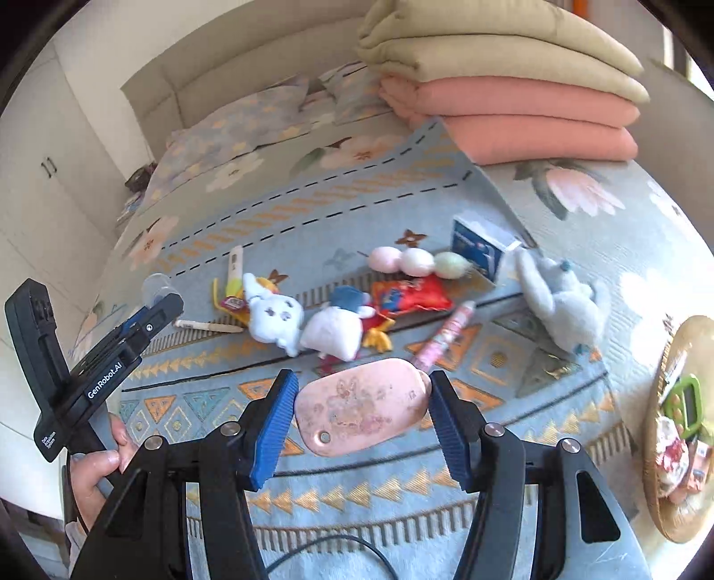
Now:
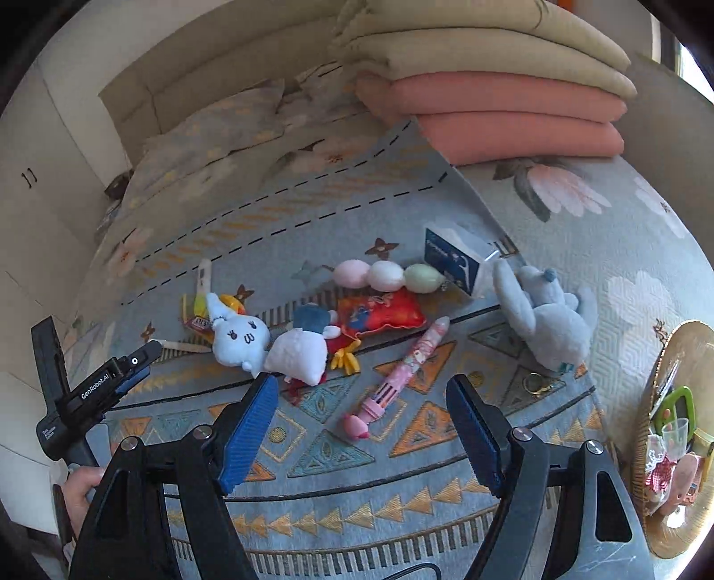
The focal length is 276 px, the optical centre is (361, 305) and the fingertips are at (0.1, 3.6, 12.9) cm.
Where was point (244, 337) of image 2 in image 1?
[281, 314]
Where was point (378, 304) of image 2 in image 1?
[409, 287]
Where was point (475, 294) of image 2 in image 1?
[497, 281]
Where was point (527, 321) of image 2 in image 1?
[546, 304]
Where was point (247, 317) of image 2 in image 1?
[283, 297]
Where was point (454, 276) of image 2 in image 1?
[479, 264]
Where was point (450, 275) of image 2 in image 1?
[476, 263]
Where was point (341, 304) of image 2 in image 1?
[374, 287]
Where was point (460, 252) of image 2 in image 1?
[485, 242]
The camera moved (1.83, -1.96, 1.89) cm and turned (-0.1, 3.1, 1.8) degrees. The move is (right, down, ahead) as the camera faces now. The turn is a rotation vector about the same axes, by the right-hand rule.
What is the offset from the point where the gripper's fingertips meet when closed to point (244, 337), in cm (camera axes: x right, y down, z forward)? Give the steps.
Match in image 1: (281, 314)
Lens distortion: too large to triangulate
Depth ≈ 25.5 cm
Right of the camera ≈ -11.7 cm
Down from the camera ≈ 3.1 cm
Offset = (right, down, depth) − fingertips = (-11.7, 3.1, 25.5) − (0.1, 3.6, 12.9) = (-11.8, -0.5, 12.6) cm
Between the fingers? no
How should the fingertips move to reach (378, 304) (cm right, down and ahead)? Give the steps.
Match in image 1: (409, 287)
Lens distortion: small
With the camera's turn undone = (409, 287) rotated by (0.1, -3.1, -1.8) degrees = (393, 285)
Shift in y = 285 − 304 = -19 px
Pixels from centre = 285 − 305 = -20 px
Depth = (focal length × move down − pixels from centre × move ahead) / shift = (276 × (-1.96) − (-20) × 1.89) / (-19) = (-540.96 − (-37.8)) / (-19) = -503.16 / (-19) = 26.5 cm
Right of the camera = (x − centre x) × depth / focal length = (378 − 361) × 26.5 / 276 = 1.6 cm
Down from the camera = (y − centre y) × depth / focal length = (304 − 305) × 26.5 / 276 = -0.1 cm
Offset = (right, down, depth) − fingertips = (1.6, -0.1, 26.5) − (0.1, 3.6, 12.9) = (1.5, -3.7, 13.6) cm
Between the fingers? no
